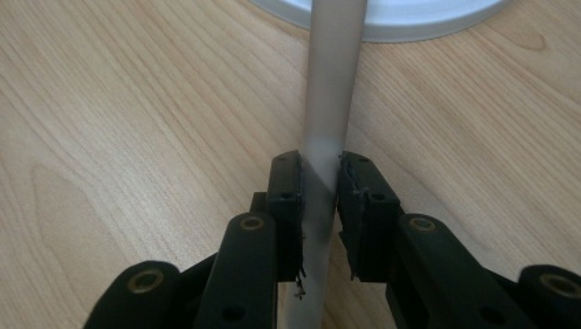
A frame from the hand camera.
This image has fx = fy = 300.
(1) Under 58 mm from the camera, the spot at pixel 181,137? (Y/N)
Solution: N.
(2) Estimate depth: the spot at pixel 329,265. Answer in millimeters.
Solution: 111 mm.
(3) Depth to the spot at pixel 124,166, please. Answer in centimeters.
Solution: 12.9 cm.
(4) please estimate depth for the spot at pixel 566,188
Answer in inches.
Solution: 5.2 in.
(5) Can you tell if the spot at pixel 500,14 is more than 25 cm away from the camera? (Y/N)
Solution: N.
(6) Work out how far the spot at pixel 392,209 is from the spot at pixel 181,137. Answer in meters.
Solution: 0.097 m.
